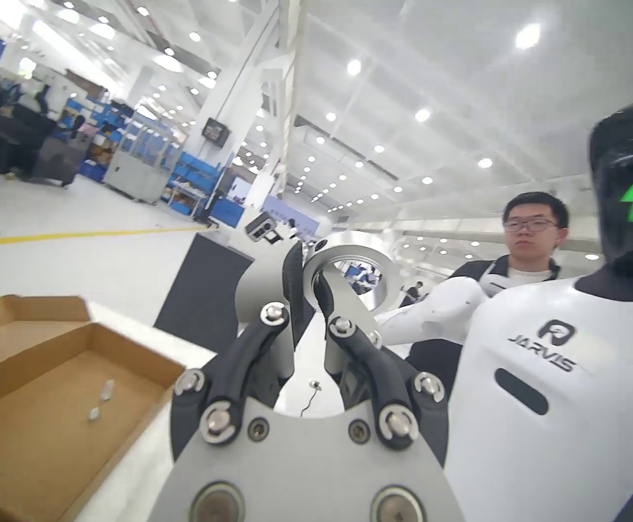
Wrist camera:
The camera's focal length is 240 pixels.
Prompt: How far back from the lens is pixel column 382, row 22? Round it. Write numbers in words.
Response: Thirteen feet

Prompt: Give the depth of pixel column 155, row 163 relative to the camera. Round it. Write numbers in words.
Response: Sixteen feet

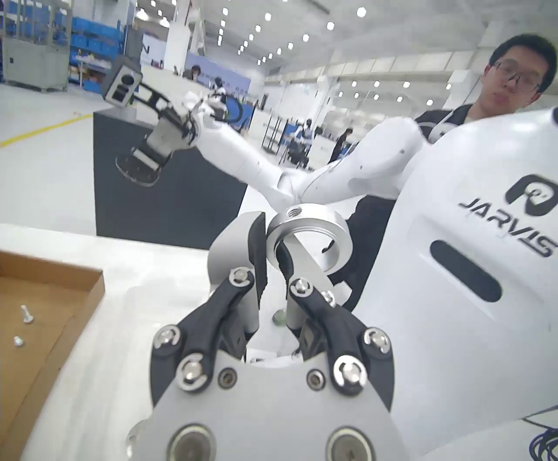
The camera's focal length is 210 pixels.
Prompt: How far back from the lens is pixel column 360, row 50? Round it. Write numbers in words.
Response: Sixteen feet

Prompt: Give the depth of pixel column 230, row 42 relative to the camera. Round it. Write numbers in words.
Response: Eighteen feet

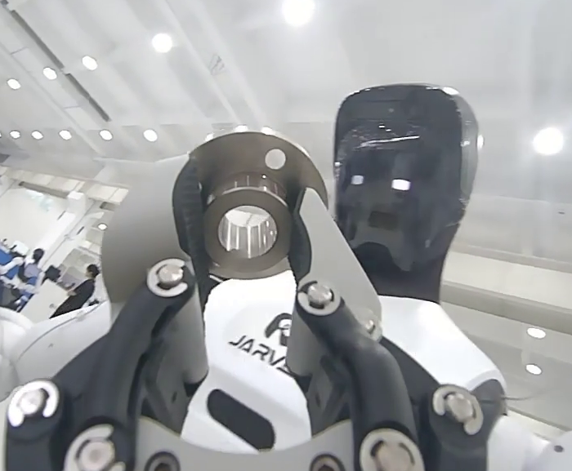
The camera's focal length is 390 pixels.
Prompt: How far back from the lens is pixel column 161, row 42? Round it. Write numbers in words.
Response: Eighteen feet

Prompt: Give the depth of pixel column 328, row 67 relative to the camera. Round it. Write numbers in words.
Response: Seventeen feet

